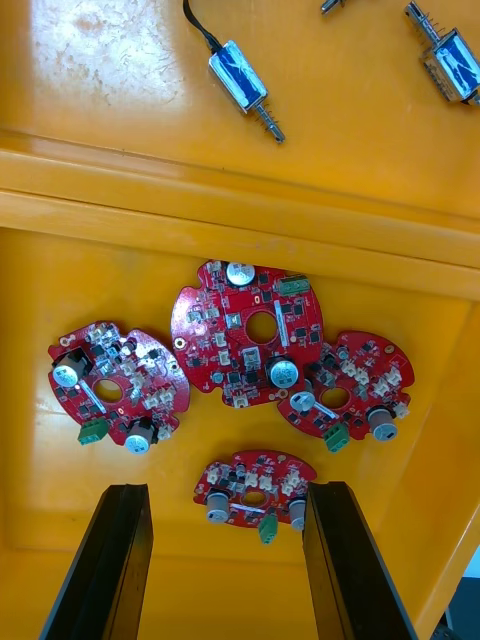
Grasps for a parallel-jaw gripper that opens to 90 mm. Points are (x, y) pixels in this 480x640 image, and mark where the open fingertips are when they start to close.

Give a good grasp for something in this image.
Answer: [[223, 125], [278, 74]]

